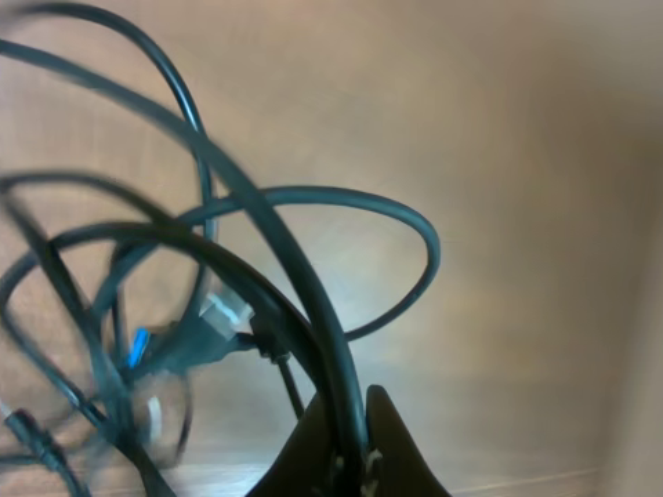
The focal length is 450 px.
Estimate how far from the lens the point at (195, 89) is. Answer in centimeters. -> About 27.2 centimeters from the camera.
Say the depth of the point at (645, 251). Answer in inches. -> It's about 26.8 inches away.
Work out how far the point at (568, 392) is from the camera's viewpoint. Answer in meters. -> It's roughly 0.577 meters from the lens.
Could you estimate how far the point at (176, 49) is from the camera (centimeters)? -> Its depth is about 26.4 centimeters.
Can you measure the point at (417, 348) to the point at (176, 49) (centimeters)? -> The distance is about 30.1 centimeters.
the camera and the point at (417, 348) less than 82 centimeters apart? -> Yes
